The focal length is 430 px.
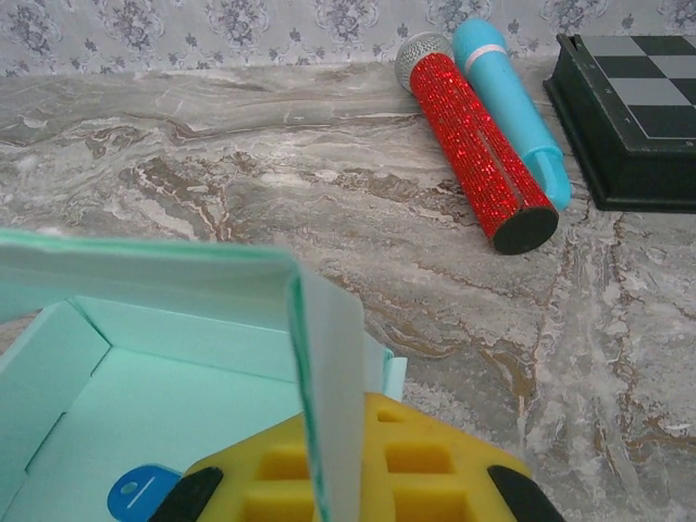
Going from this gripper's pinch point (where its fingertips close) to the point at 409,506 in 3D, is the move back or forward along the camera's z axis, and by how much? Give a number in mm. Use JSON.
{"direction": "back", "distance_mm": 34}

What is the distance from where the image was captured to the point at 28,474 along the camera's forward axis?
17.5 centimetres

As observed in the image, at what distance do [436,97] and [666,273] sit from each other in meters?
0.184

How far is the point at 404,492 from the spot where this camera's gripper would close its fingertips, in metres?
0.036

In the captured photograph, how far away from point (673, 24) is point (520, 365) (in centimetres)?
44.8

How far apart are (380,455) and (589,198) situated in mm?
270

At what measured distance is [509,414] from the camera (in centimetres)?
18.5

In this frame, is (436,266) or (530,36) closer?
(436,266)

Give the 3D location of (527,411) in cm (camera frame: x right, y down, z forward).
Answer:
(7.9, 6.6, 18.6)

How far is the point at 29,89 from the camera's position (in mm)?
435

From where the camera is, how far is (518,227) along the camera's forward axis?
22.9 centimetres

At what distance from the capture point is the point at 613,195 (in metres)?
0.265

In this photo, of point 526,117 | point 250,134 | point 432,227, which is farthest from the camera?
point 250,134

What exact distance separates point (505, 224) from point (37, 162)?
14.25 inches

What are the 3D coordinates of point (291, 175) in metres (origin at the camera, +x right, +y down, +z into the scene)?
(-0.042, -0.063, 0.312)

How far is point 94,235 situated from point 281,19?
1.006ft

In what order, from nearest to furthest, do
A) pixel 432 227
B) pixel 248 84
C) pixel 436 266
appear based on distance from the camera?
pixel 436 266 → pixel 432 227 → pixel 248 84

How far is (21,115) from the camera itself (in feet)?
1.305

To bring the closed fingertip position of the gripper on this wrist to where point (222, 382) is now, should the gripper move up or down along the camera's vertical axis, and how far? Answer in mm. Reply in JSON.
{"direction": "down", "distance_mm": 21}

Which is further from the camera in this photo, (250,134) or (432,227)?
(250,134)

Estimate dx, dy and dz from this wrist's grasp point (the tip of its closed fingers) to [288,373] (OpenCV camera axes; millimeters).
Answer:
(-28, 15, 98)

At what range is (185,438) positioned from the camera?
18.3cm

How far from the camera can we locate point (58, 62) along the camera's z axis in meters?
0.485

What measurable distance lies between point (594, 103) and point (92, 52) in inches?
20.13

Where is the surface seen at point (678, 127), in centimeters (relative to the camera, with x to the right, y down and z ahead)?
(19.8, -8.1, 25.4)

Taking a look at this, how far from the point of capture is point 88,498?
6.63 inches

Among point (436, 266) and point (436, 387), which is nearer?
point (436, 387)
